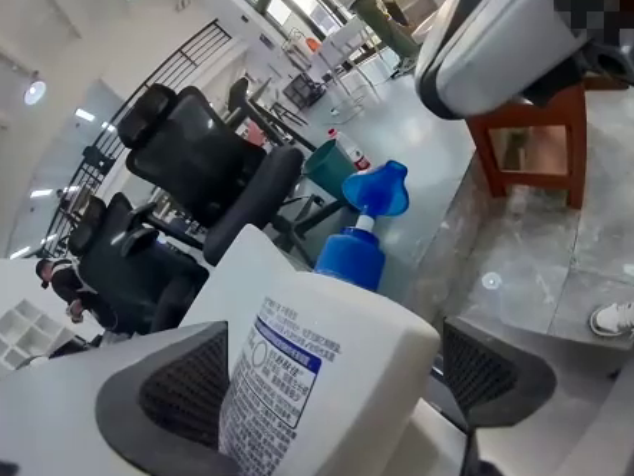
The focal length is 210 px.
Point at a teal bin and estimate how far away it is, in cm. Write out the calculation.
Pixel: (329, 165)
Edge pixels: (318, 184), (348, 158)
Size in pixels = √((348 - 318)² + (184 - 158)²) = 40 px
Physical size ≈ 19.9 cm
Distance = focal length · physical size / size in pixels = 210 · 19.9 / 40 = 104.5 cm
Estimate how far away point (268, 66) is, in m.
5.432
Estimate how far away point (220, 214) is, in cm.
100.3
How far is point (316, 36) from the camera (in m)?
4.049
